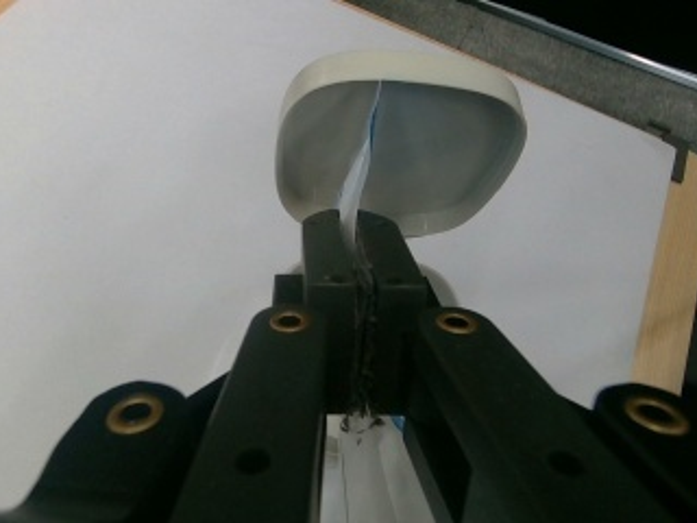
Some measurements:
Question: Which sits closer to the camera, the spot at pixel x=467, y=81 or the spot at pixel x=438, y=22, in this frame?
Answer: the spot at pixel x=467, y=81

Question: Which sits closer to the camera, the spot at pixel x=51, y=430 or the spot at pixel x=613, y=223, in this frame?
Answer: the spot at pixel x=51, y=430

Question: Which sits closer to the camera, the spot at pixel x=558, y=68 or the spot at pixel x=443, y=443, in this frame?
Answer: the spot at pixel x=443, y=443

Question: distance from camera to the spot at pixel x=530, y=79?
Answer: approx. 130.7 centimeters

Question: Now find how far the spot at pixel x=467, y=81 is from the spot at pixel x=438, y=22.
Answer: approx. 138.7 centimeters

